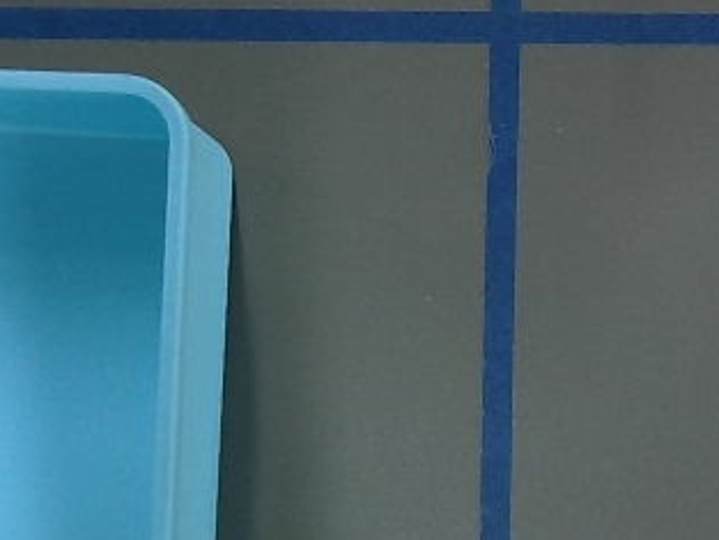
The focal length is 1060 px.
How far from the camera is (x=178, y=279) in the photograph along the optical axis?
0.253 meters

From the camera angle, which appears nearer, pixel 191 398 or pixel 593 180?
pixel 191 398

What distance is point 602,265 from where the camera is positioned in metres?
0.351

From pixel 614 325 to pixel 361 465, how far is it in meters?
0.097

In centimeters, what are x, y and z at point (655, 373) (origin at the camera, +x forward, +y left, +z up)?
(35.2, -10.0, -3.5)

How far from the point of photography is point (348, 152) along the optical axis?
0.354 metres

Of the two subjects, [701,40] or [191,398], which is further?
[701,40]

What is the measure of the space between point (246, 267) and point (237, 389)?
4.1 cm

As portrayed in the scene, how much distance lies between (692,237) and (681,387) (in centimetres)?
5.0

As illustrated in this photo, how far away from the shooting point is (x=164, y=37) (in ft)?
1.166

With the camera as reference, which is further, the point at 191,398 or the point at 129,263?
the point at 129,263

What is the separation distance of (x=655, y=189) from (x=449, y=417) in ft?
0.338

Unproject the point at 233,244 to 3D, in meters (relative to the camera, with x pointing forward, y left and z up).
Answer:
(0.358, 0.042, 0.009)

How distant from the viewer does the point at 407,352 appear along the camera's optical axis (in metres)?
0.357

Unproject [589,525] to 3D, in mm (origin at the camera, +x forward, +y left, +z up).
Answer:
(357, -78, -86)

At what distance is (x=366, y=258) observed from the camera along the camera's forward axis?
35.6 cm

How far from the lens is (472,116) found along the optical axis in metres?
0.351

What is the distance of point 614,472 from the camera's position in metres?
0.355

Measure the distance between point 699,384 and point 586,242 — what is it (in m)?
0.061

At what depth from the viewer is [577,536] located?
0.357 metres

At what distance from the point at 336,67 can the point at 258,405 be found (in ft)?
0.382
